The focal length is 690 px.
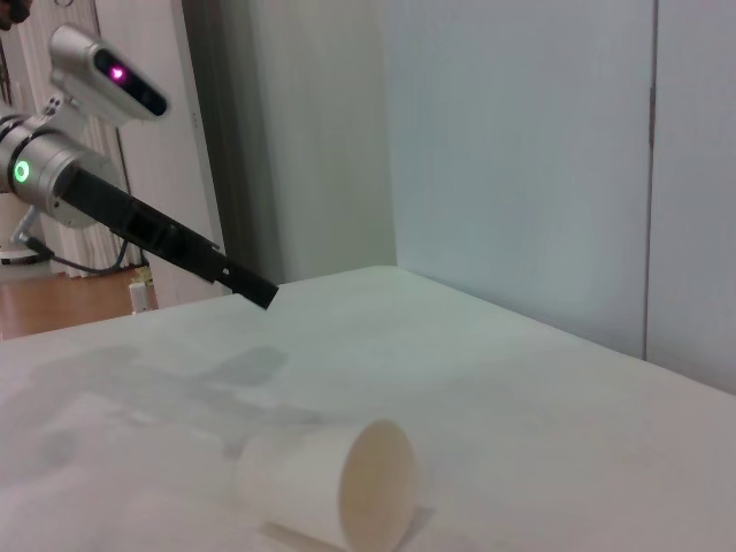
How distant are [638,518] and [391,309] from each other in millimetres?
416

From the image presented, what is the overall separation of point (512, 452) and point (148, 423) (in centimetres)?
28.8

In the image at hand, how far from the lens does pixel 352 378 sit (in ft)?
2.007

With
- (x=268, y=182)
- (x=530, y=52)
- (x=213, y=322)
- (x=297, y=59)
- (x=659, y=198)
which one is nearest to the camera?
(x=659, y=198)

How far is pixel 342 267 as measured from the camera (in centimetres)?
140.4

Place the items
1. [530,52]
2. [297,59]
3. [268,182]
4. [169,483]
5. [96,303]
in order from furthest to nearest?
[96,303]
[268,182]
[297,59]
[530,52]
[169,483]

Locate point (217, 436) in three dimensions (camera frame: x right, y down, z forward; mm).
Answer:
(-120, 120, 531)

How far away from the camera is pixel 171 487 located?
0.468m

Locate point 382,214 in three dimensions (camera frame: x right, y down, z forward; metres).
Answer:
(0.012, -0.112, 1.226)

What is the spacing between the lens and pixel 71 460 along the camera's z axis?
1.680ft

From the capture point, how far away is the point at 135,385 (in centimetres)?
64.0

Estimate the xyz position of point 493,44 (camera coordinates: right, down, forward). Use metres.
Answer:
(0.114, -0.225, 0.675)

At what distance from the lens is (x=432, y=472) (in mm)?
460

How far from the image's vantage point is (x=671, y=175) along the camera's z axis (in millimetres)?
533

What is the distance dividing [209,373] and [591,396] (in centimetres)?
34.2

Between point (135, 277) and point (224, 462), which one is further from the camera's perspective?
point (135, 277)

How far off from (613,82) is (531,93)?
96 millimetres

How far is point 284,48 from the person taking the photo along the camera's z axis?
1.415 metres

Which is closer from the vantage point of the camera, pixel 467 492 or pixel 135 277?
pixel 467 492

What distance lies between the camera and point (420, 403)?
21.87 inches

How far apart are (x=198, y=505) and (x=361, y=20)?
2.999 ft

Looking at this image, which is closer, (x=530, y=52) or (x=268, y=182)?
(x=530, y=52)

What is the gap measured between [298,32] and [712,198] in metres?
1.016
